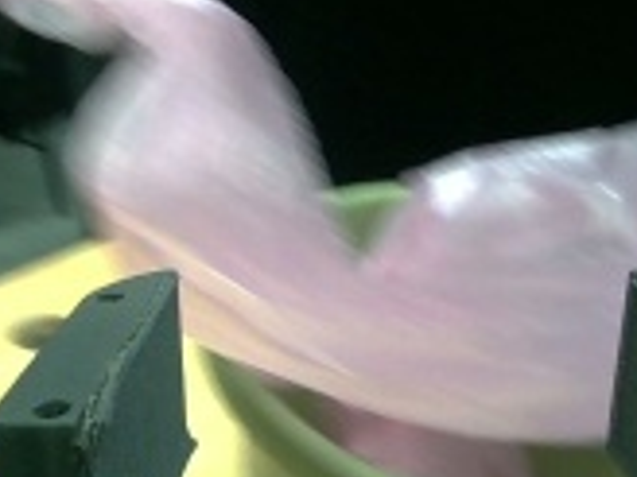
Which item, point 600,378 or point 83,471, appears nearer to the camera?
point 83,471

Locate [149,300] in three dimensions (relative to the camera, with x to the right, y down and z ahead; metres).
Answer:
(-0.020, 0.008, 0.099)

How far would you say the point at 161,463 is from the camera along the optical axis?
9.5 centimetres

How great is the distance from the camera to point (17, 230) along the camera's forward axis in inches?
85.71

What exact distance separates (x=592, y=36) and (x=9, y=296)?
82.0cm

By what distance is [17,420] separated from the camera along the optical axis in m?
0.074

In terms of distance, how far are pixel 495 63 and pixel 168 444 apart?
3.935ft

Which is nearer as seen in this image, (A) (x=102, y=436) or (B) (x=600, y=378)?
(A) (x=102, y=436)

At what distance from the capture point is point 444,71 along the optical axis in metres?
1.309

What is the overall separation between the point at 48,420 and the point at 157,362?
0.022 metres

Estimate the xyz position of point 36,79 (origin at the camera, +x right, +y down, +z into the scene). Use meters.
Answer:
(-0.822, -0.458, 2.546)

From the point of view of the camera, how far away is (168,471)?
98 millimetres

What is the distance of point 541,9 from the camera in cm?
116.4

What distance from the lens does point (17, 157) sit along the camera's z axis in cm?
262.5

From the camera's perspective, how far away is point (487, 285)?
18.4 centimetres

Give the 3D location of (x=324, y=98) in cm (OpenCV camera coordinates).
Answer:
(1.1, -23.7, 149.3)

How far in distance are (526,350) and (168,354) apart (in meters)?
0.106

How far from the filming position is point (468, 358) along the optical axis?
7.27 inches

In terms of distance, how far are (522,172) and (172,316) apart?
0.103 metres

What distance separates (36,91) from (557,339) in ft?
8.455
